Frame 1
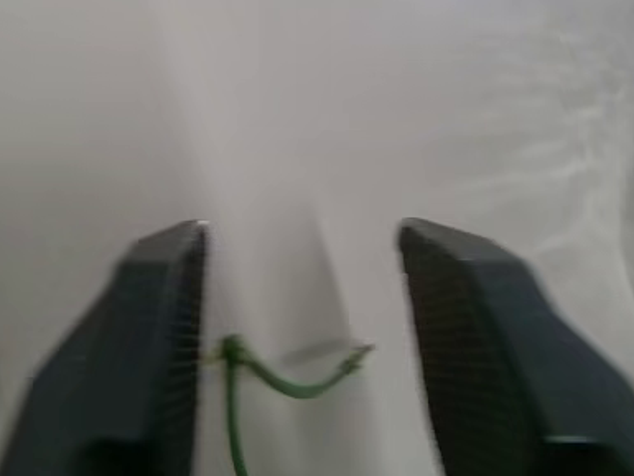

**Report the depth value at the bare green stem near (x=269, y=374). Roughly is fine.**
Approx. 5 inches.

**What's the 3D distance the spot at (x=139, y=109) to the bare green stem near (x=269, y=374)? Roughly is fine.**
Approx. 2 inches.

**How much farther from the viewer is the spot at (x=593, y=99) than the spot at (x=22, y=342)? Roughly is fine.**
Approx. 6 inches.

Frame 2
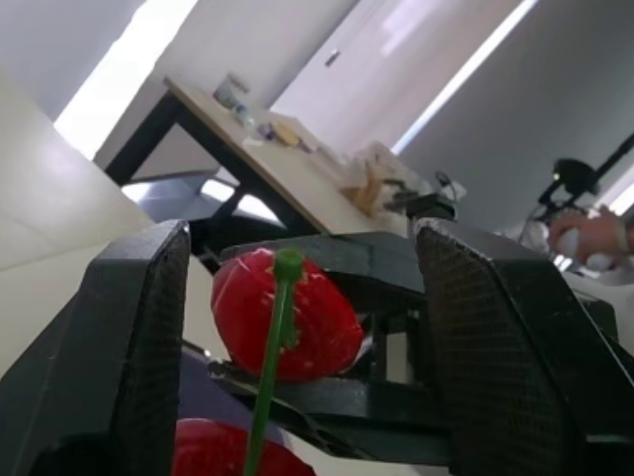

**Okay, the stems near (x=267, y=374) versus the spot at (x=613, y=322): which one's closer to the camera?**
The stems near (x=267, y=374).

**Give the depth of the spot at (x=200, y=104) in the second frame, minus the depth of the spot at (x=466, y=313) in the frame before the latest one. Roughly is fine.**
50 inches.

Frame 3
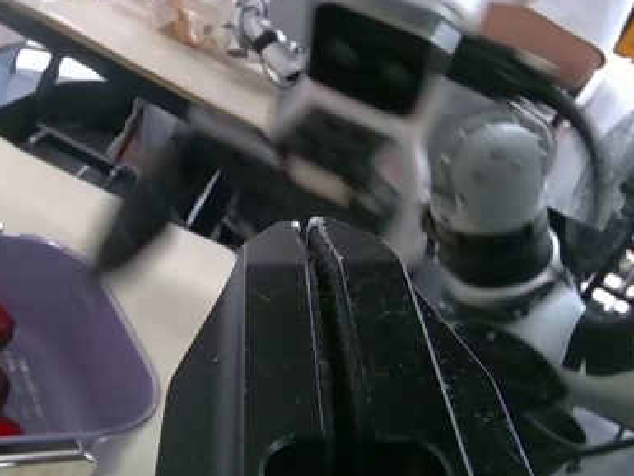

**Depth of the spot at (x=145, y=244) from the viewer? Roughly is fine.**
Approx. 9 inches.

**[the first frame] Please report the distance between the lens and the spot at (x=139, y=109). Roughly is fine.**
Approx. 5 inches.

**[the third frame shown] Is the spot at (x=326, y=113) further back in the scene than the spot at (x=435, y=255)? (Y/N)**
N.

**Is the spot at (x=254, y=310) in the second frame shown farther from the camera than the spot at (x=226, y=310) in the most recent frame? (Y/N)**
Y.

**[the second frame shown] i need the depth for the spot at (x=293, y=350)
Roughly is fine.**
Approx. 4 inches.

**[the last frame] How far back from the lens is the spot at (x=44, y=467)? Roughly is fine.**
Approx. 9 inches.

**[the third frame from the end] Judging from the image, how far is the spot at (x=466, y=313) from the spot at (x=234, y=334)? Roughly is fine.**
Approx. 2 inches.

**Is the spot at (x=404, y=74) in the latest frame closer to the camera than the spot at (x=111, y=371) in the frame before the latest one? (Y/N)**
N.

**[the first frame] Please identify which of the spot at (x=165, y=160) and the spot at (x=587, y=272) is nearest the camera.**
The spot at (x=165, y=160).

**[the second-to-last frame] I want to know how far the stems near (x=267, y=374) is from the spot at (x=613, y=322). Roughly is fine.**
Approx. 5 inches.

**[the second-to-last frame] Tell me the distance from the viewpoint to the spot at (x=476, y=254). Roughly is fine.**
Approx. 3 inches.

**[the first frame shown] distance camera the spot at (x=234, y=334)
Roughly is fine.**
Approx. 4 inches.

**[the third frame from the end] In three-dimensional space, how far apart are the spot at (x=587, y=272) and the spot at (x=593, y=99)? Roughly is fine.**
Approx. 3 inches.

